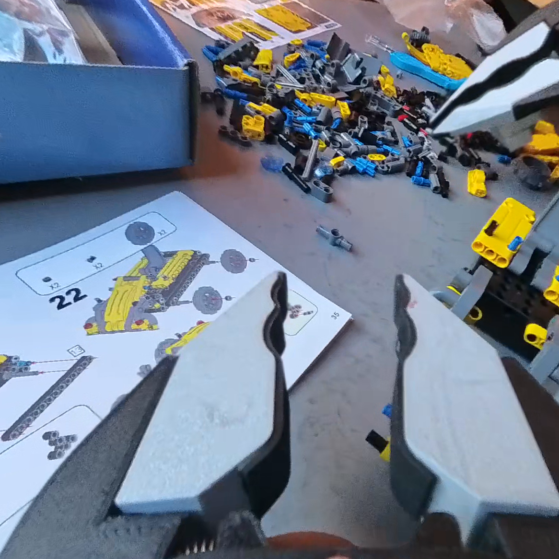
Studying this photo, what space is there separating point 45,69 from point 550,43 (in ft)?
1.052

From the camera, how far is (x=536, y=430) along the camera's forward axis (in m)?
0.065

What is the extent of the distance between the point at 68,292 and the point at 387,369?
0.149 meters

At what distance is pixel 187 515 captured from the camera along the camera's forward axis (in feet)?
0.203

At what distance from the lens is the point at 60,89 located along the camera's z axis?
0.622 feet

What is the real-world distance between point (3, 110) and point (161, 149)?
2.58 inches

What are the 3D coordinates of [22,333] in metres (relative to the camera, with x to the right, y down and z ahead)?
(-0.096, 0.023, 0.168)

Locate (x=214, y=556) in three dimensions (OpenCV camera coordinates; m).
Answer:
(-0.008, 0.038, 0.051)

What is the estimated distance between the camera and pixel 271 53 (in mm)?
374

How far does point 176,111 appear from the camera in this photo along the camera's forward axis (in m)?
0.217

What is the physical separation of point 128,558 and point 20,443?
0.334 feet

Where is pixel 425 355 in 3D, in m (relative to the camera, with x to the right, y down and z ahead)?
(0.036, 0.019, 0.087)

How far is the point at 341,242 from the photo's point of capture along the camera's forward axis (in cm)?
23.2

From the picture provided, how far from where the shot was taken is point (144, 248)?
21.0 cm

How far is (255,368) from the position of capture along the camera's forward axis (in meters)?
0.090

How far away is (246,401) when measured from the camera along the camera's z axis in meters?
0.081
